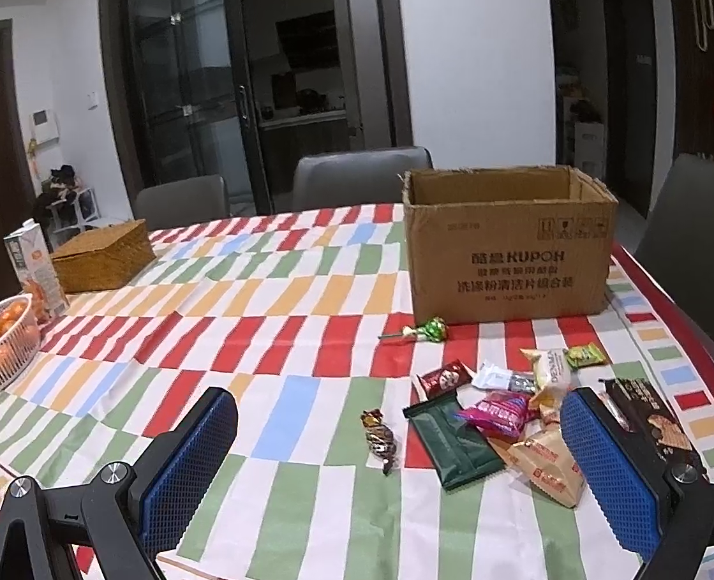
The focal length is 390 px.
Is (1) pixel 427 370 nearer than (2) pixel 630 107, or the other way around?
(1) pixel 427 370

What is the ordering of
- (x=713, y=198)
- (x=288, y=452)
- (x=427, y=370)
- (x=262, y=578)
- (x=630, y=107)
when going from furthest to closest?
(x=630, y=107)
(x=713, y=198)
(x=427, y=370)
(x=288, y=452)
(x=262, y=578)

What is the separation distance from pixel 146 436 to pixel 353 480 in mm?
228

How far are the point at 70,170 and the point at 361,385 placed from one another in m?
2.33

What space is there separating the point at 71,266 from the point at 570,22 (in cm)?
452.1

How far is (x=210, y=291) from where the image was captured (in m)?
0.61

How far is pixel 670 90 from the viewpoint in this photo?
1661 mm

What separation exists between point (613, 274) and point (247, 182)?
5.674 feet

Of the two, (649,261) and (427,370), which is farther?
(649,261)

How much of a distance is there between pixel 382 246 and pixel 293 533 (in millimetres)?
501

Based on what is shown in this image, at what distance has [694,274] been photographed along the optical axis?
2.069ft

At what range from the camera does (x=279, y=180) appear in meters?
3.71

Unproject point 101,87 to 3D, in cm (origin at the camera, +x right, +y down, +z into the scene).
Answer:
(-140.0, -105.0, 156.2)

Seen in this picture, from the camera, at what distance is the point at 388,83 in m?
1.43

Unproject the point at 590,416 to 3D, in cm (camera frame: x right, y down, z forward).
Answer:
(5.8, 3.3, 8.3)

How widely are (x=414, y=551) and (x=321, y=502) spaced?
0.08 m

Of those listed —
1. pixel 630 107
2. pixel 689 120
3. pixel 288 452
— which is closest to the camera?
pixel 288 452

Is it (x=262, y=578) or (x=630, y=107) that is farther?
(x=630, y=107)

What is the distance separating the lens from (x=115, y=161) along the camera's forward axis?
69.75 inches

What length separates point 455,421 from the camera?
0.31m

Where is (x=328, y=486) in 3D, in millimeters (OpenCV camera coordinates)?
(-25, 155, 284)

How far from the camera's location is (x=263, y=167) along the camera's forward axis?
177.7 centimetres

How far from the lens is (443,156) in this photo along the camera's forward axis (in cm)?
149.4
